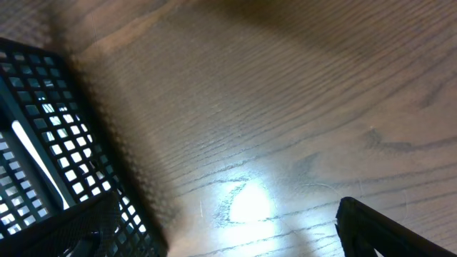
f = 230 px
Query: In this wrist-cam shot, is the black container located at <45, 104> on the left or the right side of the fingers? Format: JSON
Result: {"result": "left"}
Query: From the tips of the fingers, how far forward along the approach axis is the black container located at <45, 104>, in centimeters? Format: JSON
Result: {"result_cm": 11.3}
